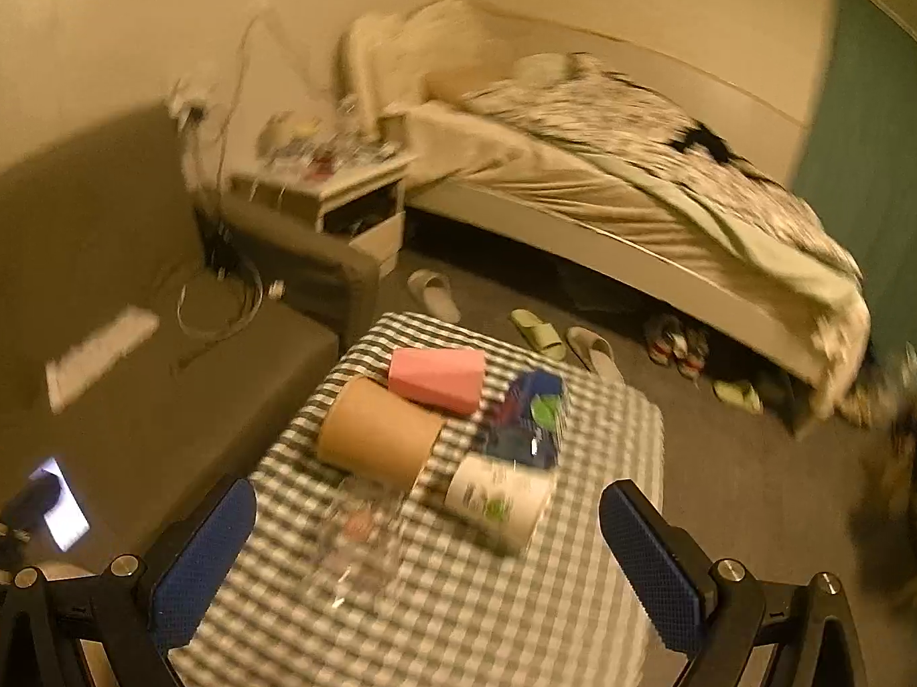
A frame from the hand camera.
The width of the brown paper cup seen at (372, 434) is 9 cm.
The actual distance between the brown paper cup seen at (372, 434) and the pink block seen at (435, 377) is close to 11 cm.
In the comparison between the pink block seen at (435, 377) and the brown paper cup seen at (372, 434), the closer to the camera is the brown paper cup.
